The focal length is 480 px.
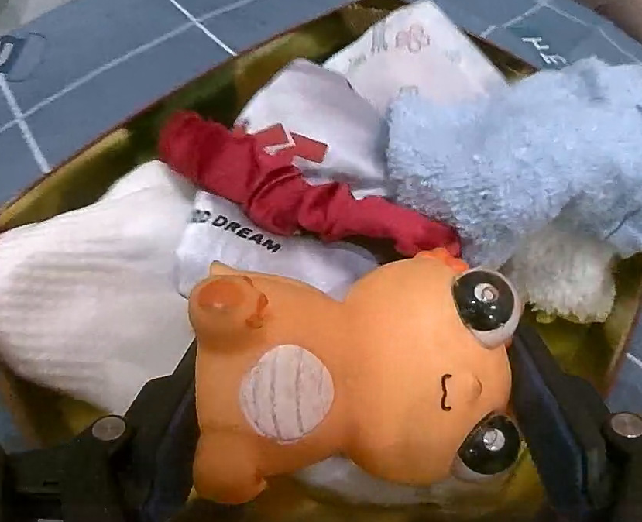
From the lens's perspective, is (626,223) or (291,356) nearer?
(291,356)

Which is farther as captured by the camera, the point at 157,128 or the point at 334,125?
the point at 157,128

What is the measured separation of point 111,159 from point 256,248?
0.233 ft

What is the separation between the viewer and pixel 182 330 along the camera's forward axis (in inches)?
5.22

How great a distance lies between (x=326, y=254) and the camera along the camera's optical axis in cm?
12.5

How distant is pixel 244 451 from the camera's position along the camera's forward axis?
82mm

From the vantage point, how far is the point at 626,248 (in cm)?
13.2

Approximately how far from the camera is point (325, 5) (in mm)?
288

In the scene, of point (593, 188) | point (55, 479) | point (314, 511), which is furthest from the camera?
point (314, 511)

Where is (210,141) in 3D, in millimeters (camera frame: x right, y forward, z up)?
(-35, 141, 36)

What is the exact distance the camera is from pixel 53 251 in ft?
0.431

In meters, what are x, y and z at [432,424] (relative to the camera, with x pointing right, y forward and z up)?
(0.020, 0.084, -0.031)

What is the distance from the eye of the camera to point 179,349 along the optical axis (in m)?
0.130

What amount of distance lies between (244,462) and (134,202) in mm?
97

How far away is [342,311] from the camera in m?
0.097

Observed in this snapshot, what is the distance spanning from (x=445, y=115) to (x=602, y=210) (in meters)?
0.056

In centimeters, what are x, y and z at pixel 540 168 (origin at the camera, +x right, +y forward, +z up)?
(5.7, 11.3, 2.3)

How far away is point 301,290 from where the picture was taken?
99 millimetres

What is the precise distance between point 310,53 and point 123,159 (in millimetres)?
96

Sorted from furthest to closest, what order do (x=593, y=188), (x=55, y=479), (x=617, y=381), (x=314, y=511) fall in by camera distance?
(x=617, y=381) > (x=314, y=511) > (x=593, y=188) > (x=55, y=479)

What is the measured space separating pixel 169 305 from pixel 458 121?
4.00 inches

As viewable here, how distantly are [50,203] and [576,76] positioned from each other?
7.21 inches

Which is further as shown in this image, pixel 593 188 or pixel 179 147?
pixel 179 147
